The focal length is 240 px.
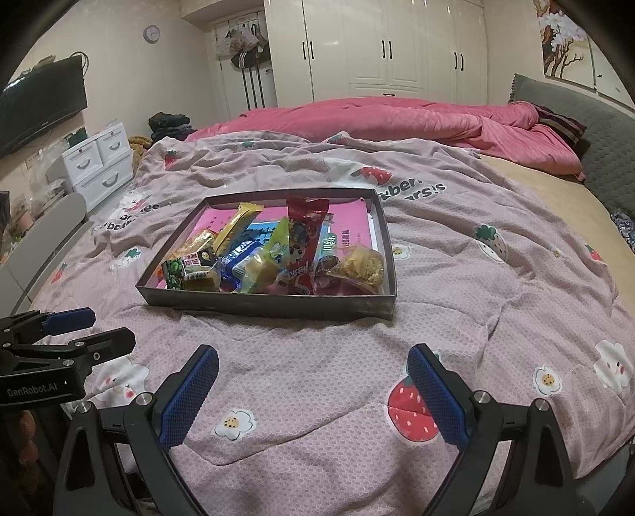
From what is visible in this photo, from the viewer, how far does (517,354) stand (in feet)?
0.537

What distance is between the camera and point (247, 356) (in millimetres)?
211

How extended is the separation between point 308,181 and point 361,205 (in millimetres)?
153

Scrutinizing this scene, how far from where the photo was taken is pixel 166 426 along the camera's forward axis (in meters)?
0.054

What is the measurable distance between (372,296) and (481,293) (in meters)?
0.130

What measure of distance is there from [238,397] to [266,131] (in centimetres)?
70.6

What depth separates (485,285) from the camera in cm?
22.6

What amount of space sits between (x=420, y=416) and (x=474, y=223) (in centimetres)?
27.6

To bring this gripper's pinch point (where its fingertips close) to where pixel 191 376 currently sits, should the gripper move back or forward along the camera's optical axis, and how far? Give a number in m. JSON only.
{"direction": "back", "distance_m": 0.050}

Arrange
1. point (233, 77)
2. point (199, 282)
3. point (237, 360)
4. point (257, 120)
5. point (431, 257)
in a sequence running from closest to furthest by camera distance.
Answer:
1. point (237, 360)
2. point (199, 282)
3. point (431, 257)
4. point (257, 120)
5. point (233, 77)

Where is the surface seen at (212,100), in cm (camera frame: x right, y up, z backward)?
(-135.1, 234.2, -237.3)

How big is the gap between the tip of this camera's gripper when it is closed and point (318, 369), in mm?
78

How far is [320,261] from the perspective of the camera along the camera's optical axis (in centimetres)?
25.7

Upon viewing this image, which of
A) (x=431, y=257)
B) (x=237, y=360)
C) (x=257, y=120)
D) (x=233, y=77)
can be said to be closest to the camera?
(x=237, y=360)

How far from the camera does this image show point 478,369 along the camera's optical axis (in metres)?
0.162

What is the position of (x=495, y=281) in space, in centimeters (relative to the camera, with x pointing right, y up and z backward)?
(21.2, -0.4, -22.8)

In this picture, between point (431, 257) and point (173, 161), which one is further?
point (173, 161)

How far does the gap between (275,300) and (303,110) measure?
82.8cm

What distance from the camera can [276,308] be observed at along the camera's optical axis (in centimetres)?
23.2

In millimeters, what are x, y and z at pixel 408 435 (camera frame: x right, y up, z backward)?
(63, -107, -131)

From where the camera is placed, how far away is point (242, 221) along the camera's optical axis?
315 millimetres

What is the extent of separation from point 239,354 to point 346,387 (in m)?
0.103

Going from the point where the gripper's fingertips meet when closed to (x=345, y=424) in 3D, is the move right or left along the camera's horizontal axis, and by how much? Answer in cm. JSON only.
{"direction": "right", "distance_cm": 2.2}

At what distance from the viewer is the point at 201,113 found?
223.0 cm

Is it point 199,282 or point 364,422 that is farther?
point 199,282

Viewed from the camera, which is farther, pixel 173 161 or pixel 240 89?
pixel 240 89

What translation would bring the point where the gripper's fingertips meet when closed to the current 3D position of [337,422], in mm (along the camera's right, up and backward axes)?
(16, -71, -29)
